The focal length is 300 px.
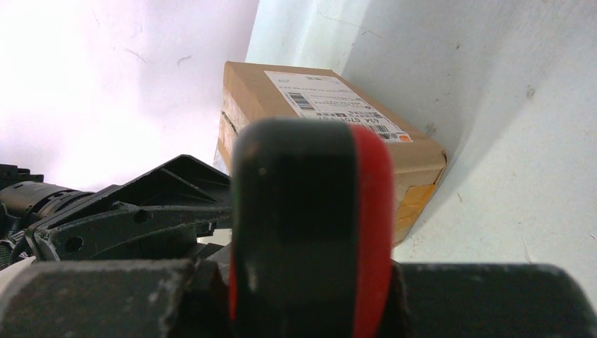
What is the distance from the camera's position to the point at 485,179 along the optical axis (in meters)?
0.20

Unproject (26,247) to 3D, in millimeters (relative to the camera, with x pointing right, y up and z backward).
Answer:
(-192, -54, -209)

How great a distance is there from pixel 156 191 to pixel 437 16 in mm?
244

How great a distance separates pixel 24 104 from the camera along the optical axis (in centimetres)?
60.7

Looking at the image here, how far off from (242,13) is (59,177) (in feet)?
1.92

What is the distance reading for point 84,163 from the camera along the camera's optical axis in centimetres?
72.8

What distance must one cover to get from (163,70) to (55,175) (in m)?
0.37

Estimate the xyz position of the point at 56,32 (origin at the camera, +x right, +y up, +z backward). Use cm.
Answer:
(-45.5, 25.4, -55.8)

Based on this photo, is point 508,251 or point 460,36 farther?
point 460,36

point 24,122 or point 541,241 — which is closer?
point 541,241

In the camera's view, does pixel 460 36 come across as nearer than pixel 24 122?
Yes

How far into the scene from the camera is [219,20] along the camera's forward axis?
0.64 metres

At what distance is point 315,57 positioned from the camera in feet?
1.30

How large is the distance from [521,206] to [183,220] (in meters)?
0.20

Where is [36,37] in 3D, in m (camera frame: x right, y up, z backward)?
(-0.487, 0.242, -0.552)

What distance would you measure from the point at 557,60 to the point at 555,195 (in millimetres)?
74

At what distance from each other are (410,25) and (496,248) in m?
0.19

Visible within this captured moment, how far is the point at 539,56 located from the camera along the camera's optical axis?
0.569 feet

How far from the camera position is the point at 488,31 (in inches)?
7.85

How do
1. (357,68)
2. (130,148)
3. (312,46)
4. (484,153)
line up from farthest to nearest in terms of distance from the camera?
(130,148), (312,46), (357,68), (484,153)

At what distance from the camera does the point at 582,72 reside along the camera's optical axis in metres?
0.16

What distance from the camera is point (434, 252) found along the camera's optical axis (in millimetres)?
230

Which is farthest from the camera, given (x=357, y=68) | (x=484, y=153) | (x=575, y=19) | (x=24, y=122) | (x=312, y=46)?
(x=24, y=122)
